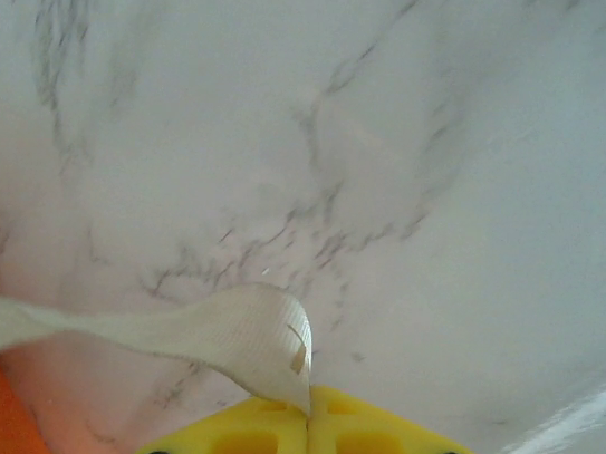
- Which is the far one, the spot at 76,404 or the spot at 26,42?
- The spot at 76,404.
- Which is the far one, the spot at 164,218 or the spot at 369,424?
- The spot at 164,218.
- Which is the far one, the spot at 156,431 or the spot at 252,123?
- The spot at 156,431.
